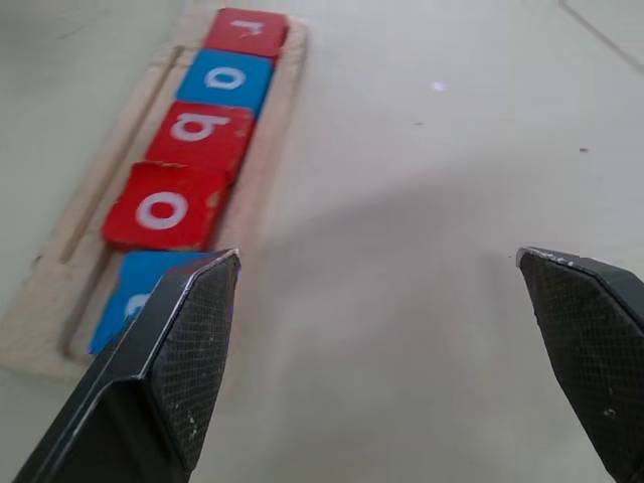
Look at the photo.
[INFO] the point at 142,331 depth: 6.3 cm
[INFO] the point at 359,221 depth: 14.3 cm
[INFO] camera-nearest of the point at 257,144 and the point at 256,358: the point at 256,358
